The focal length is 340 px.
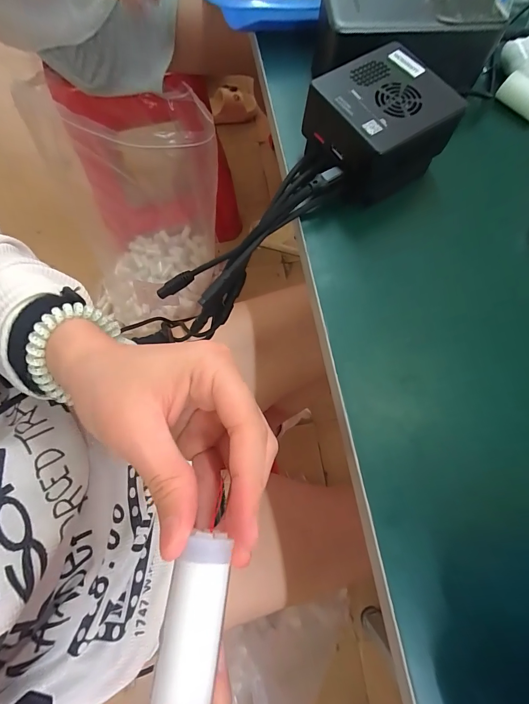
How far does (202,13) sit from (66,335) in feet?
2.183

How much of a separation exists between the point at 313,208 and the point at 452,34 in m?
0.160

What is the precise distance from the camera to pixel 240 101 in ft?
4.013

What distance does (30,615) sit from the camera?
0.225 metres

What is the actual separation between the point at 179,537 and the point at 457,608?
0.852ft

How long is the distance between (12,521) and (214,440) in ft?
0.510

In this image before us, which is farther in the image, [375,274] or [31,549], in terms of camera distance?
[375,274]

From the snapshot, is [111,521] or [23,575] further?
[111,521]

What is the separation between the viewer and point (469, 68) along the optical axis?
272mm

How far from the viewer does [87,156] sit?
551mm

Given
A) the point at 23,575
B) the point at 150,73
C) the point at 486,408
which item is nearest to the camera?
the point at 23,575

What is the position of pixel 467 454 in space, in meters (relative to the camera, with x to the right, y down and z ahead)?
(0.184, 0.093, 0.307)

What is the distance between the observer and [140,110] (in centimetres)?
68.2

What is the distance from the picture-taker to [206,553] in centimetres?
12.0

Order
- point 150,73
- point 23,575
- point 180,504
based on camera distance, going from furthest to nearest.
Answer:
1. point 150,73
2. point 23,575
3. point 180,504

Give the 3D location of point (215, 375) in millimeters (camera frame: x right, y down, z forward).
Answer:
(-22, 10, 148)

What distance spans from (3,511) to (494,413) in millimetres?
384

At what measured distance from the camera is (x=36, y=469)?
0.241m

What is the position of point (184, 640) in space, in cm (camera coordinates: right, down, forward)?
(-2.6, 9.5, 11.1)

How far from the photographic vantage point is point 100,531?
26.3cm

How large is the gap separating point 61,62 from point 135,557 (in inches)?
30.64

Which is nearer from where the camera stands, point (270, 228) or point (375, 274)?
point (270, 228)

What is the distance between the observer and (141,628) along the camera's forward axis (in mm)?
301
